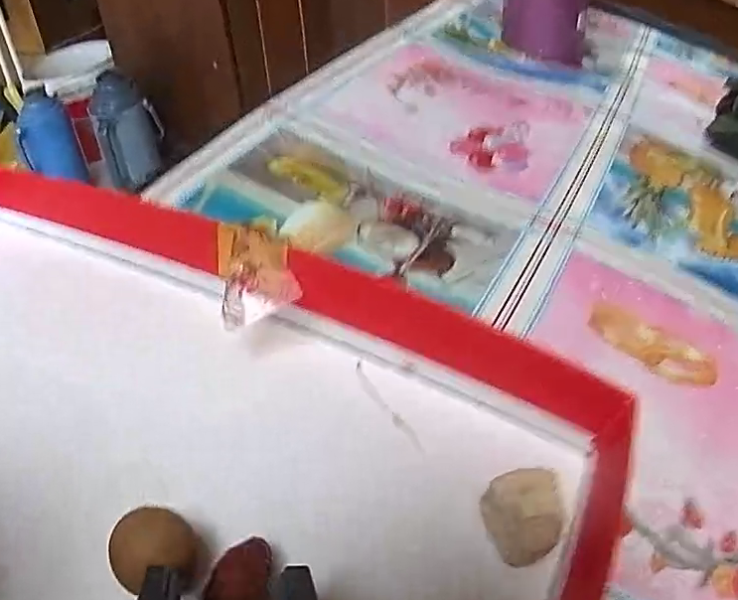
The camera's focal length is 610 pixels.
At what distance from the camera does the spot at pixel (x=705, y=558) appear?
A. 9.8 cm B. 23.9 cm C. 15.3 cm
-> C.
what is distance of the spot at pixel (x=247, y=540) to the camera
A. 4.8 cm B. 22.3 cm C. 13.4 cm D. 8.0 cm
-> C.
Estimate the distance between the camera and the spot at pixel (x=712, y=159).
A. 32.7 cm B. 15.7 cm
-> A.
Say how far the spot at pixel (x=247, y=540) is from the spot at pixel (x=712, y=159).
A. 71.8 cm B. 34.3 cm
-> B.
